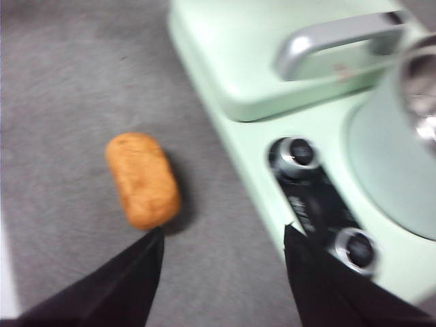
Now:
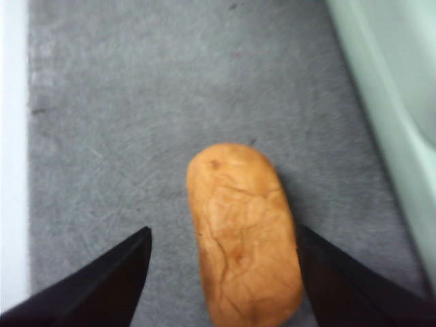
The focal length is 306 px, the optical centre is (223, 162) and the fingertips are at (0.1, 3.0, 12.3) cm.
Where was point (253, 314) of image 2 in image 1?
[150, 207]
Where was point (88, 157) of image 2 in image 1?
[37, 157]
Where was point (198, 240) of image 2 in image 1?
[116, 179]
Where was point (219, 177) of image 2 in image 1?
[124, 147]
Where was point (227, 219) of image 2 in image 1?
[131, 165]
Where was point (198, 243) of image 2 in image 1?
[116, 181]
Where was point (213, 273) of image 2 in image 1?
[127, 191]
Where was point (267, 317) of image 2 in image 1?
[158, 208]
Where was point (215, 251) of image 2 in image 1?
[126, 181]
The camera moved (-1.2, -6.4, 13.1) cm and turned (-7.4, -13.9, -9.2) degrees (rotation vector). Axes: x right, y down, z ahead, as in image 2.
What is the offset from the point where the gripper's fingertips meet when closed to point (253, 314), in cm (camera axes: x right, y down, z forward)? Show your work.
Match in image 1: (150, 207)
Lens distortion: small
With the camera's turn undone = (150, 207) rotated by (7.4, 13.9, 9.2) degrees = (223, 161)
Parallax in y = 161 − 314 = -153 px
Pixels from centre = 161 − 162 = -1 px
Depth = (focal length × move down − pixels from centre × move ahead) / parallax = (306 × (-6.4) − (-1) × 13.1) / (-153) = (-1958.4 − (-13.1)) / (-153) = -1945.3 / (-153) = 12.7 cm
Right of the camera = (x − centre x) × depth / focal length = (253 − 223) × 12.7 / 306 = 1.2 cm
Down from the camera = (y − centre y) × depth / focal length = (314 − 162) × 12.7 / 306 = 6.3 cm
Offset = (right, down, depth) − fingertips = (1.2, 6.3, 12.7) − (0.1, 3.0, 12.3) = (1.1, 3.3, 0.4) cm
Would the fingertips close on that exact spot? no
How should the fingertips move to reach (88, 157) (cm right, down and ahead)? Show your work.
Match in image 1: (37, 157)
Lens distortion: small
With the camera's turn undone = (37, 157) rotated by (7.4, 13.9, 9.2) degrees = (131, 98)
Parallax in y = 98 − 157 = -59 px
Pixels from centre = 98 − 162 = -64 px
Depth = (focal length × move down − pixels from centre × move ahead) / parallax = (306 × (-6.4) − (-64) × 13.1) / (-59) = (-1958.4 − (-838.4)) / (-59) = -1120 / (-59) = 19.0 cm
Right of the camera = (x − centre x) × depth / focal length = (88 − 223) × 19.0 / 306 = -8.4 cm
Down from the camera = (y − centre y) × depth / focal length = (157 − 162) × 19.0 / 306 = -0.3 cm
Offset = (right, down, depth) − fingertips = (-8.4, -0.3, 19.0) − (0.1, 3.0, 12.3) = (-8.5, -3.3, 6.7) cm
Would the fingertips close on that exact spot? no
